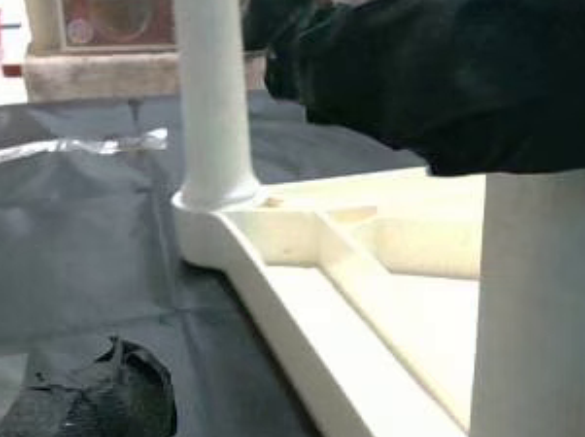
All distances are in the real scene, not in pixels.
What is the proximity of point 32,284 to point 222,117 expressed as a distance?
136mm

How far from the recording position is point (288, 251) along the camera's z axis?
16.88 inches

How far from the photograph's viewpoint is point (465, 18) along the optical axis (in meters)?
0.090

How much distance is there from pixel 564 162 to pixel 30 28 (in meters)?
1.237

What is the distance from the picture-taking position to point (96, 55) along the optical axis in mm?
1223

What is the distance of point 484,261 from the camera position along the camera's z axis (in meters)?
0.135

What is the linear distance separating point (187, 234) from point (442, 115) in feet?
1.216

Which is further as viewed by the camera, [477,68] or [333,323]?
[333,323]

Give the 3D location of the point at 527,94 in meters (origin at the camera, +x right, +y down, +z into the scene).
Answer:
(0.027, -0.014, 0.090)

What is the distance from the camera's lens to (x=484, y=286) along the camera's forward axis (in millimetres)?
136

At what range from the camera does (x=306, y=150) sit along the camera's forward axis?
2.189 ft

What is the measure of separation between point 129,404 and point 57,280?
0.374 metres

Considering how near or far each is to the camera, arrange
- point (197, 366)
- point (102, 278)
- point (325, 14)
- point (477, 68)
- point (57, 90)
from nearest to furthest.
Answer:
point (477, 68)
point (325, 14)
point (197, 366)
point (102, 278)
point (57, 90)

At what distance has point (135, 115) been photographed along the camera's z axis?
81.0cm

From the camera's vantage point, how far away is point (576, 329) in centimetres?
12.2

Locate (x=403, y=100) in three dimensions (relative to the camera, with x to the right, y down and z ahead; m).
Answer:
(0.014, -0.014, 0.097)

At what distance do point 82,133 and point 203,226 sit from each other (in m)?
0.348

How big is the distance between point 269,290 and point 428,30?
27.5 cm

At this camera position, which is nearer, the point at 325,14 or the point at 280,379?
the point at 325,14

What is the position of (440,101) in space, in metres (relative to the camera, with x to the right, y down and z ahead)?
(0.017, -0.014, 0.093)

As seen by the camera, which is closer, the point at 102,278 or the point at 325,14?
the point at 325,14

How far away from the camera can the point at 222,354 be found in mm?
360

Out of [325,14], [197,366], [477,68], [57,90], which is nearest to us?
[477,68]
